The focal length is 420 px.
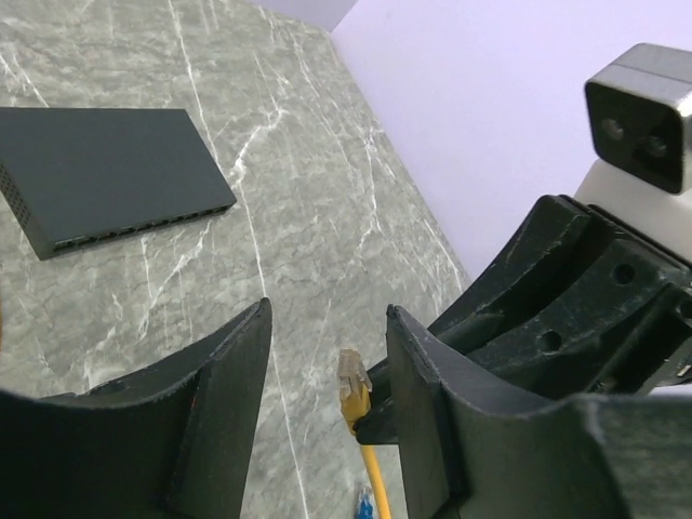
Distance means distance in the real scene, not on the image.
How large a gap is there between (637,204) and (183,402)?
17.6cm

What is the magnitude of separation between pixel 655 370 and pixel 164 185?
1.079 feet

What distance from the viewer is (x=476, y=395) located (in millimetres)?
72

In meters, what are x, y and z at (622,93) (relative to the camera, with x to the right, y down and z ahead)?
(0.095, -0.058, 0.143)

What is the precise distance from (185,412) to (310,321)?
34.2 cm

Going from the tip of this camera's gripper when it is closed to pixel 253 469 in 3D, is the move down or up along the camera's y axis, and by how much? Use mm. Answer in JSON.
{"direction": "down", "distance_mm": 134}

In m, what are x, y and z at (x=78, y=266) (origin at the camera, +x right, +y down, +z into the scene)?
(-0.181, 0.003, 0.285)

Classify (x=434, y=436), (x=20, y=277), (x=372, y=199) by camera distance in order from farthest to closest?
(x=372, y=199) → (x=20, y=277) → (x=434, y=436)

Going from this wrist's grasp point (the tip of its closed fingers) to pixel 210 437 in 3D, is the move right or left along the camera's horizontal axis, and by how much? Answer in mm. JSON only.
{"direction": "left", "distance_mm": 21}

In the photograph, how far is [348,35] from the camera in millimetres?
763

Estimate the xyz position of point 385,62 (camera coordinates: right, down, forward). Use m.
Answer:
(0.072, -0.349, 0.735)

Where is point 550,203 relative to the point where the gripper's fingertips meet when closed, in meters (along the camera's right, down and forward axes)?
(0.090, -0.041, 0.022)

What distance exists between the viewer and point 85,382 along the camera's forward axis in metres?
0.258

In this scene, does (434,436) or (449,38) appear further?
(449,38)

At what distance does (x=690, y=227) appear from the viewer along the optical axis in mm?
149

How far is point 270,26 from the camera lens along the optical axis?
62.1cm

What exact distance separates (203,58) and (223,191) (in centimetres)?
20.4

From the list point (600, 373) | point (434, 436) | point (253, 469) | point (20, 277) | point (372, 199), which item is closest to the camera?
point (434, 436)

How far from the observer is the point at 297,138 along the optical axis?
539mm

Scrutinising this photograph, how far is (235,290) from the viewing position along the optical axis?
14.44 inches

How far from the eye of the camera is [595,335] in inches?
5.67

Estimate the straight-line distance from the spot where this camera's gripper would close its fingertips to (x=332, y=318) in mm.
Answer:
290

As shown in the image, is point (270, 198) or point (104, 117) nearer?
point (104, 117)

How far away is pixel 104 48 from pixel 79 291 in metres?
0.245

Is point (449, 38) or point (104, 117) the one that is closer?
point (104, 117)

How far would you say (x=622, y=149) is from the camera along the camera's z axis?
161 millimetres

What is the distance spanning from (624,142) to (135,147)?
12.71 inches
